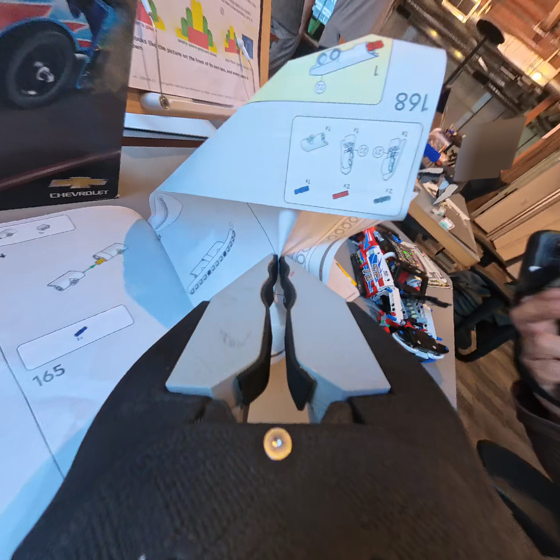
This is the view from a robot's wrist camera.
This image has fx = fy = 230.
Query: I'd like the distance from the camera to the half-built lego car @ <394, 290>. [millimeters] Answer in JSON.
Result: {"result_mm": 364}
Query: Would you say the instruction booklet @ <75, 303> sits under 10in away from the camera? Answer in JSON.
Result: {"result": true}
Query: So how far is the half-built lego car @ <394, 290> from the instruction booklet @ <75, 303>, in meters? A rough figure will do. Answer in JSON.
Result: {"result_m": 0.37}
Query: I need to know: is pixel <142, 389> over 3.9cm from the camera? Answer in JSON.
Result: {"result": true}
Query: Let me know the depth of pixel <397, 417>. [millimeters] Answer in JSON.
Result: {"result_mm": 58}
